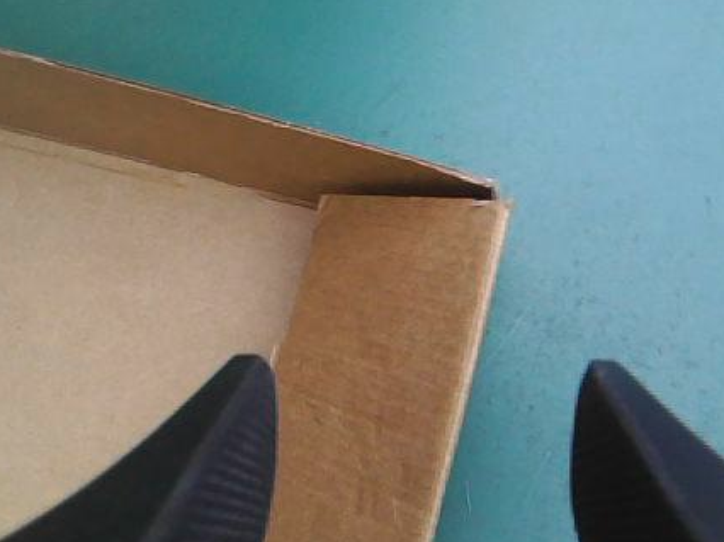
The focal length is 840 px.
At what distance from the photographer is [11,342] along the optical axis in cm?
36.7

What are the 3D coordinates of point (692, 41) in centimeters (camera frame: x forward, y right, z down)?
(35.6, 14.5, -10.1)

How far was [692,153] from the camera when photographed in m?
0.349

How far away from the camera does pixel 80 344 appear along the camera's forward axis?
0.365 metres

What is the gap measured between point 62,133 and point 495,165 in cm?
18.4

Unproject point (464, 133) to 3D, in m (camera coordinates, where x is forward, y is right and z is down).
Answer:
(0.361, 0.045, -0.060)

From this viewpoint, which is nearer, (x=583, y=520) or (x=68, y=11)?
(x=583, y=520)

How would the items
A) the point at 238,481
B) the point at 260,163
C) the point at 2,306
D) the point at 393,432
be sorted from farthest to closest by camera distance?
1. the point at 2,306
2. the point at 260,163
3. the point at 393,432
4. the point at 238,481

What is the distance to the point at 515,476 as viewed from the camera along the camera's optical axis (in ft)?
1.120

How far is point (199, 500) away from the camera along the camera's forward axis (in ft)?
0.291

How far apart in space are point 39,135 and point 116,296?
3.14 inches

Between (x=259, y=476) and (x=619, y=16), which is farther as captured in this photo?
(x=619, y=16)

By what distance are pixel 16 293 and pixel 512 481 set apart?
0.221 meters

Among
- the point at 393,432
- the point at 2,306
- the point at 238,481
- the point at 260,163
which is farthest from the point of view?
the point at 2,306

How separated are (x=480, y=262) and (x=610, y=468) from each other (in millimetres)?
144

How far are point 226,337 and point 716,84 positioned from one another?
0.237 m

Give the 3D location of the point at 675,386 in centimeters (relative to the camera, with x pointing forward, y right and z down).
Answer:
(33.8, 12.6, 4.7)

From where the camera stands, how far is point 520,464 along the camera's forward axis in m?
0.342

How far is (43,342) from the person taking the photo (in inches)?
14.42

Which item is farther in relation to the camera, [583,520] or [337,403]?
[337,403]

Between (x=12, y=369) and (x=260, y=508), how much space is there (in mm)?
282

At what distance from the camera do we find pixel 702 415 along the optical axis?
0.336 metres

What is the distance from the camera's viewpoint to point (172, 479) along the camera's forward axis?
0.288 feet
